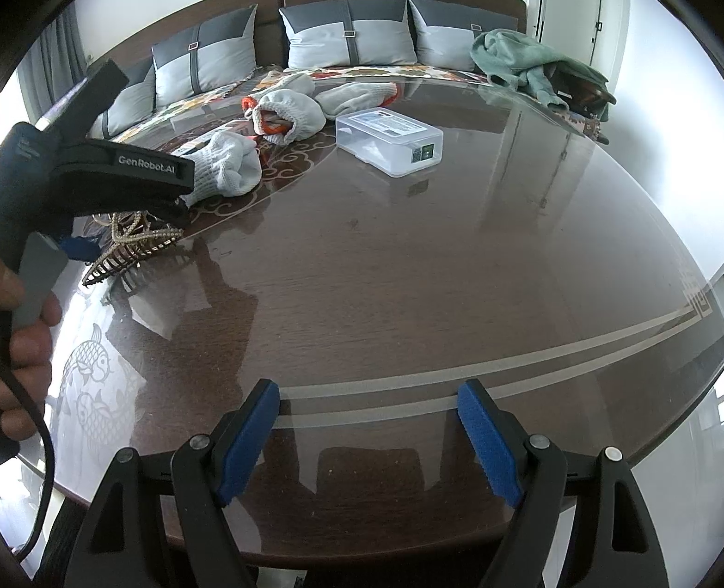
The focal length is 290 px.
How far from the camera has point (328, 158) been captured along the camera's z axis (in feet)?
0.784

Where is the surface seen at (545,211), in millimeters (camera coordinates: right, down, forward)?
(153, -72, 196)

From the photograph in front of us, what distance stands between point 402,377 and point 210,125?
1.548ft

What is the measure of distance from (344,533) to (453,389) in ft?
0.258

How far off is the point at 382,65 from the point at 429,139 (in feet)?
3.661

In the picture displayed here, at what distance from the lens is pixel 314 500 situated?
0.299 feet

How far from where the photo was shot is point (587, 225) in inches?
7.41

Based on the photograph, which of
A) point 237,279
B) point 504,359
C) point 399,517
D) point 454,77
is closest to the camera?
point 399,517

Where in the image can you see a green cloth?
(521, 58)

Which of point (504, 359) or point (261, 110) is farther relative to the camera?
point (261, 110)

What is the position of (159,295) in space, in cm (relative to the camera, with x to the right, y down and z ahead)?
(-13.5, -0.1, 15.5)

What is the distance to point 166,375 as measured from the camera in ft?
0.404

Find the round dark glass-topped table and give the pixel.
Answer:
(406, 278)

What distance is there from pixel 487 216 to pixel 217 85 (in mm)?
1375

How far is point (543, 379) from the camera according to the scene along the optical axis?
11.7 cm

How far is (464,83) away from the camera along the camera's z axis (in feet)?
1.597

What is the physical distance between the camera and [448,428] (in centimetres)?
10.7

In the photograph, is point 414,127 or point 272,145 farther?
point 272,145

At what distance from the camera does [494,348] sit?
128 millimetres
